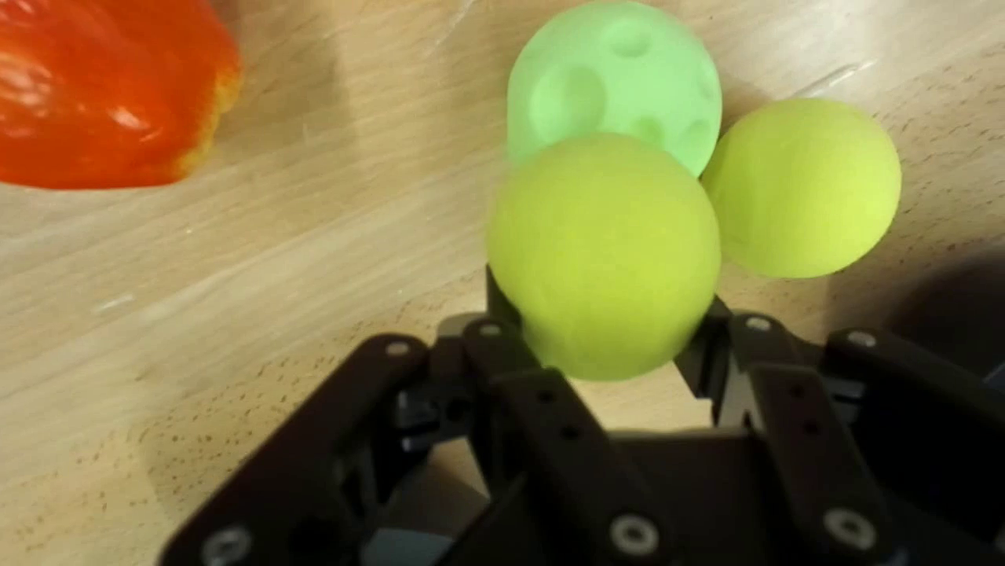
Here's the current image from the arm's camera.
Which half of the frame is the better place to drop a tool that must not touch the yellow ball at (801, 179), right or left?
left

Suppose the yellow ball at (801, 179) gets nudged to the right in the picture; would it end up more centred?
no

